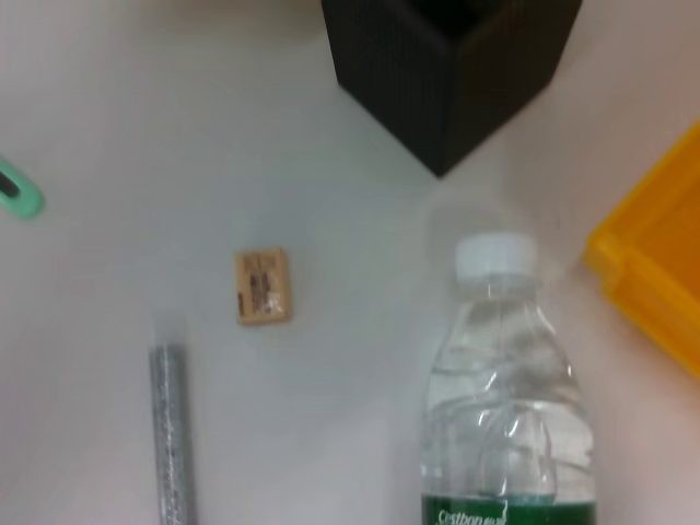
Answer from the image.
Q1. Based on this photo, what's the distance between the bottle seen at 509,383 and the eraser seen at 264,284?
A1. approximately 11.3 centimetres

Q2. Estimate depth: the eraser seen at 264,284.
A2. approximately 28.3 centimetres

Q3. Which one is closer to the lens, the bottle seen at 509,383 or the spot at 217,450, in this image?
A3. the bottle seen at 509,383

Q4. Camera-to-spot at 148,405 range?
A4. approximately 28.4 centimetres

